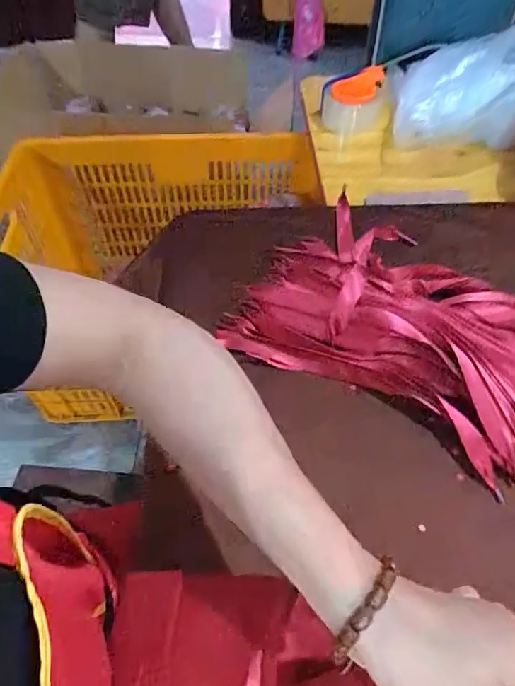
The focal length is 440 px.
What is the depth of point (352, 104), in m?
0.797
